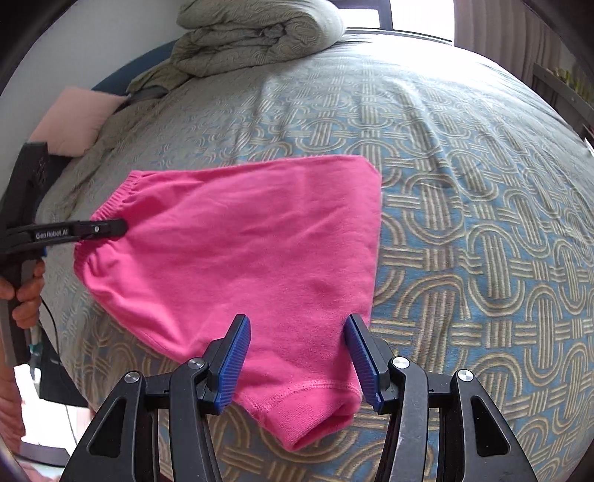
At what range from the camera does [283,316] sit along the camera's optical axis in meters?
0.14

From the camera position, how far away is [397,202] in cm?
19.1

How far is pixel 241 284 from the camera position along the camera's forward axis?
0.516 ft

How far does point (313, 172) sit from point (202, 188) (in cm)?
11.1

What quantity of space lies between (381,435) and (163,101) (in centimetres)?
104.3

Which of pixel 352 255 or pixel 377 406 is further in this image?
pixel 352 255

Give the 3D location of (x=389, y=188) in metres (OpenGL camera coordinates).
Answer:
(0.087, 0.069, -0.201)

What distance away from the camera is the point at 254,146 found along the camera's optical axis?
29.4 centimetres

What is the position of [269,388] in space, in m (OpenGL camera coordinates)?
(-0.015, -0.069, -0.110)

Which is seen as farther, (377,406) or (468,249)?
(468,249)

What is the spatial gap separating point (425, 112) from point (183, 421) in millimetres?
410

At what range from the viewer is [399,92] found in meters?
0.30

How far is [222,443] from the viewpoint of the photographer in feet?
0.40

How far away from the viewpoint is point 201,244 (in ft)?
0.59

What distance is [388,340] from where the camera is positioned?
14.0 cm

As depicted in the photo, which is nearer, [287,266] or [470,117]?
[287,266]

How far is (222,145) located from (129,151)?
15.54 inches

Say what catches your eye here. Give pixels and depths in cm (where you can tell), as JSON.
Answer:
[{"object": "bedspread", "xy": [463, 204], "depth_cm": 17.7}, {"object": "rolled grey-green quilt", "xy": [256, 33]}, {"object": "pale pink pillow", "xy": [74, 118]}, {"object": "pants", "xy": [241, 252], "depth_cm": 17.0}, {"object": "waistband", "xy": [111, 202], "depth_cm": 19.7}]
